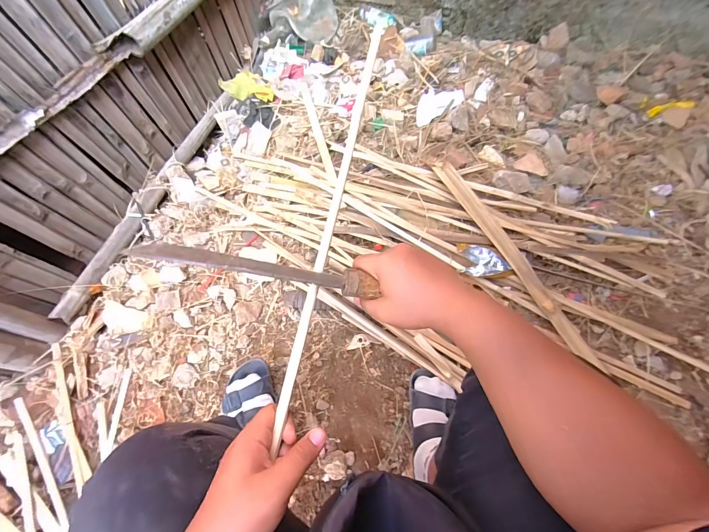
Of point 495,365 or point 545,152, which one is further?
point 545,152

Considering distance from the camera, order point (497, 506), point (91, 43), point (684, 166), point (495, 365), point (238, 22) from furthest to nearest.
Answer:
point (238, 22) > point (684, 166) > point (91, 43) > point (497, 506) > point (495, 365)

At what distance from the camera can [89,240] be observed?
826 millimetres

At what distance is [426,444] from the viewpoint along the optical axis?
61.0cm

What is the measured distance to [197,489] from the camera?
1.007 feet

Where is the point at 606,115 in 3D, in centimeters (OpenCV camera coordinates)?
(76.2, -45.4, 98.0)

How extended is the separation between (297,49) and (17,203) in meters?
0.994

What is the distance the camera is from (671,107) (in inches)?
39.78

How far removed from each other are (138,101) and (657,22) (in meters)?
1.618

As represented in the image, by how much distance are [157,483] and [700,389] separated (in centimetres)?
100.5

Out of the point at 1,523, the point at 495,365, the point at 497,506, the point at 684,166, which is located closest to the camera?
the point at 495,365

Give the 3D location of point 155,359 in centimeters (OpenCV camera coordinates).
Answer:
(-47.2, 22.1, 76.8)

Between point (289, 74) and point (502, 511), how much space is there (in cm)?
130.6

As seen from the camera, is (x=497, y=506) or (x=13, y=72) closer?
(x=497, y=506)

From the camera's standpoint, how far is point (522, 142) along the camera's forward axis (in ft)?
3.160

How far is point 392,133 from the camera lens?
989 millimetres

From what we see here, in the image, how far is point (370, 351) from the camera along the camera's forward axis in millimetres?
782

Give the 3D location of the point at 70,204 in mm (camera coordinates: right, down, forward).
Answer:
(-675, -146, 772)

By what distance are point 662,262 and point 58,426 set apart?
143.3 cm

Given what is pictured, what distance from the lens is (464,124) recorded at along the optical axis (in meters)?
1.010

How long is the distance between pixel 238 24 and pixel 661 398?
1.620m

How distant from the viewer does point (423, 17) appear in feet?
4.002

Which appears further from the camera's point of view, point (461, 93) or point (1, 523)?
point (461, 93)
